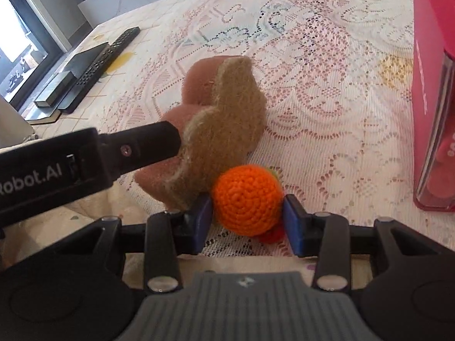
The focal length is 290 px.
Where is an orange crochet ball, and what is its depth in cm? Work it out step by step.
Location: (247, 200)
Endpoints: (247, 237), (248, 164)
Apparent size = √((248 - 247)² + (237 - 164)²) = 73 px
Actual size ≈ 3.3 cm
Depth = focal length × actual size / apparent size = 290 × 3.3 / 73 = 13.1 cm
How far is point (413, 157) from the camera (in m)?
0.175
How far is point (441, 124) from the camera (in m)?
0.104
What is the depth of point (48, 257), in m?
0.060
